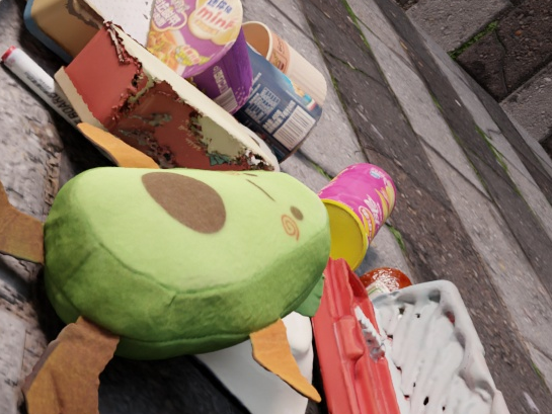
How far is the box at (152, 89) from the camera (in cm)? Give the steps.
Edge pixels: (99, 30), (278, 170)
Physical size ≈ 16.8 cm
Size in pixels = sqrt((278 - 99)^2 + (170 - 30)^2) = 227 px
Focal length ≈ 930 px
Distance from the camera = focal length * physical size / size in pixels = 930 * 16.8 / 227 = 68.8 cm
